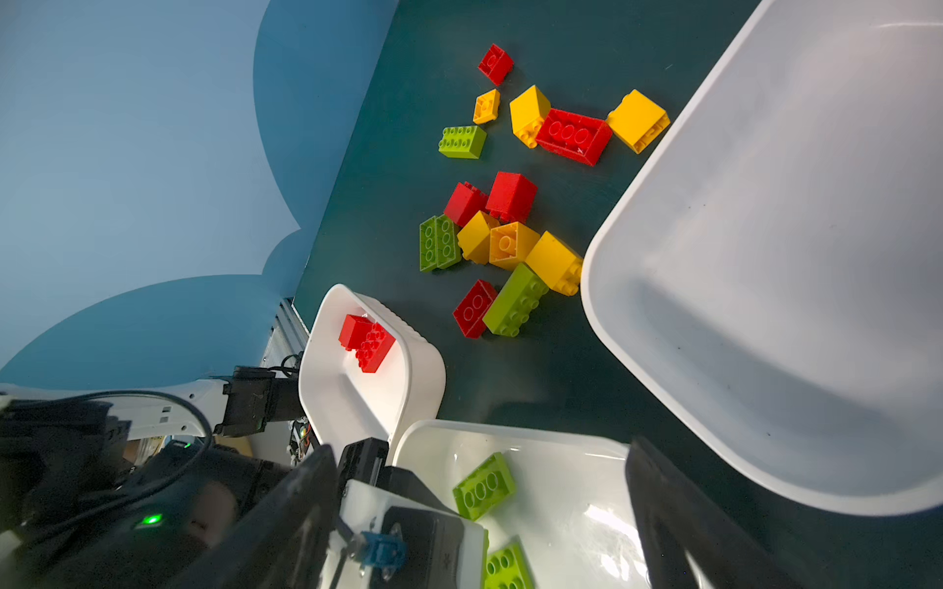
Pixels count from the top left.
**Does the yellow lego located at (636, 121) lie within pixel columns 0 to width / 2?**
no

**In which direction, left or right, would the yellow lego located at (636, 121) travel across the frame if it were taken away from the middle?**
right

